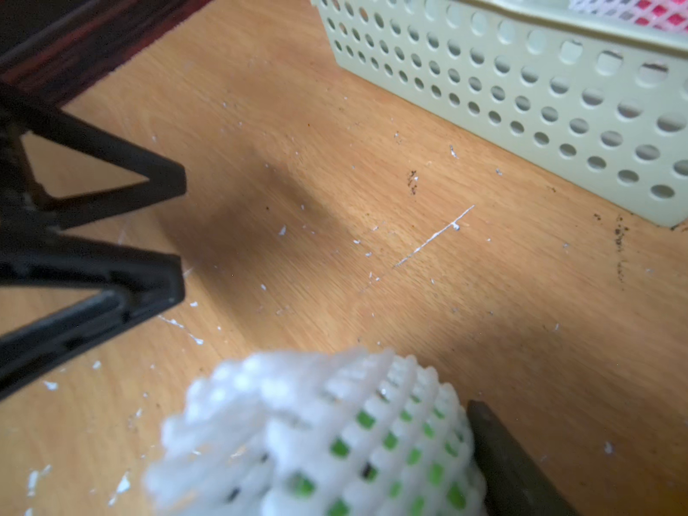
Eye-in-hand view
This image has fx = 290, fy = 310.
### Who is nearer to the camera, point x=164, y=265 or point x=419, y=339?
Looking at point x=164, y=265 and point x=419, y=339, what sits nearer the lens is point x=164, y=265.

### Estimate the distance from the camera to point x=200, y=375.
The depth at point x=200, y=375 is 17.7 cm.

### 36 cm — is point x=250, y=97 closer than that to the camera?
Yes

